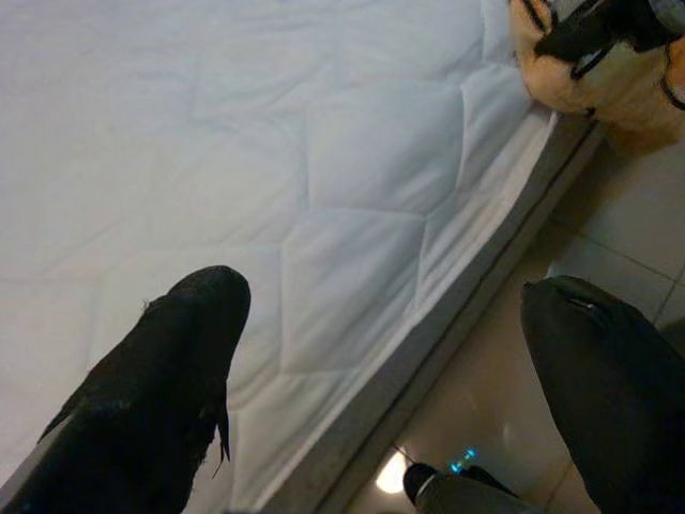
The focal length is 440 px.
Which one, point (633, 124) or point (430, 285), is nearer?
point (430, 285)

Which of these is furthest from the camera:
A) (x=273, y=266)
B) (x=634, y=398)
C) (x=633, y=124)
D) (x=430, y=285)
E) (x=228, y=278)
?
(x=633, y=124)

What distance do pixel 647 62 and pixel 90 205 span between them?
1.477 ft

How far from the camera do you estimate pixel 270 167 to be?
12.43 inches

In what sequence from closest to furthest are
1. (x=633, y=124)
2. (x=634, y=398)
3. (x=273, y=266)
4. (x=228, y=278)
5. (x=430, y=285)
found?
(x=634, y=398) → (x=228, y=278) → (x=273, y=266) → (x=430, y=285) → (x=633, y=124)

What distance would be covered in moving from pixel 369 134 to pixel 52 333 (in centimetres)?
25.7

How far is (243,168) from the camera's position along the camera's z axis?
1.046 feet

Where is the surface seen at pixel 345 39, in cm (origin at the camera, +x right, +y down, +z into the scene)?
(0.1, -17.9, 35.5)

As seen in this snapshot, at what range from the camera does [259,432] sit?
0.286 meters

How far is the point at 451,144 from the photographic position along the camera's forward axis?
33.3 cm

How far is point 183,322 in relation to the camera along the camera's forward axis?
7.2cm

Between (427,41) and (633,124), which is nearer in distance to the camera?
(427,41)

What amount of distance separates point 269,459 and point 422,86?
294 mm

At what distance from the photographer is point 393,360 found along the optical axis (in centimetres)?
36.9

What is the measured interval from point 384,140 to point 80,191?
237 mm

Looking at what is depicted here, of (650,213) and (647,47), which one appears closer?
(647,47)

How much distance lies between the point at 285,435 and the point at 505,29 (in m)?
0.353

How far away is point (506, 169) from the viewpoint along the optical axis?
1.188 feet

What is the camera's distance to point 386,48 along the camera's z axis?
346 mm

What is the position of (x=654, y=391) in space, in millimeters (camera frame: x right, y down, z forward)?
(45, 19, 62)

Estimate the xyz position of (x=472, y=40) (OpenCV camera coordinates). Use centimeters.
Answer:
(10.3, -17.3, 34.5)

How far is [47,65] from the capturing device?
40.9cm
